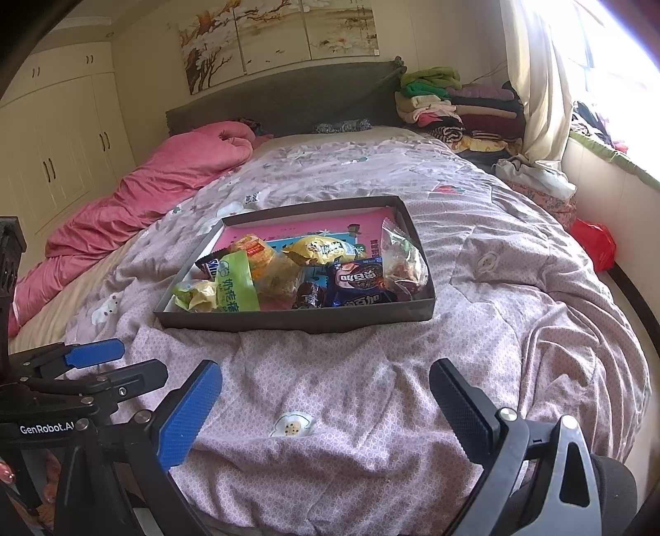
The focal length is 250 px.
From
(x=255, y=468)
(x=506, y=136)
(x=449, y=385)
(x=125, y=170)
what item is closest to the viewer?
(x=449, y=385)

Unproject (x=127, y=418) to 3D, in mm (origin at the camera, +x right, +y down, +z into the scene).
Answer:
(-190, 124, 160)

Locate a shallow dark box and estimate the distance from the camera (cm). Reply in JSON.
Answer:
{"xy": [289, 320], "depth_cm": 22.3}

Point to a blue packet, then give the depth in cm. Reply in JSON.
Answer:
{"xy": [363, 283], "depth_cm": 23.1}

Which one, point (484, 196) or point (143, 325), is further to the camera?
point (484, 196)

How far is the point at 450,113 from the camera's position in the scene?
1220 mm

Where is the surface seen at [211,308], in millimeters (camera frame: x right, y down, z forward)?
(-121, 21, 245)

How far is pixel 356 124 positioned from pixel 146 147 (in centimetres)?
221.9

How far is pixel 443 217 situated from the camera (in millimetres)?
342

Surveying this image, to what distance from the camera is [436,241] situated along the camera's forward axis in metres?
0.30

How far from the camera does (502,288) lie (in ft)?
0.80

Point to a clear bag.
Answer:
(402, 264)

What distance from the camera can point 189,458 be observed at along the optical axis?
149mm

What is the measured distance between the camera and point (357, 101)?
5.210ft

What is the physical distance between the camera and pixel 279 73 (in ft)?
4.97

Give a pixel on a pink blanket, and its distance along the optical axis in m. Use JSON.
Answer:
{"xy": [144, 198], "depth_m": 0.607}

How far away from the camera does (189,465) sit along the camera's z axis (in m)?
0.14

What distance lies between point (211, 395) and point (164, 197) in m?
0.81

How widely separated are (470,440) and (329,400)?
0.444 feet

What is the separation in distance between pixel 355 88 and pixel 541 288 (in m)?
2.05

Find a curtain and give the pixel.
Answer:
(536,83)

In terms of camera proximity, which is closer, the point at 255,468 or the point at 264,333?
the point at 255,468

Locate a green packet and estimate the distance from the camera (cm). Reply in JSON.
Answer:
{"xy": [237, 283], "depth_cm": 25.5}
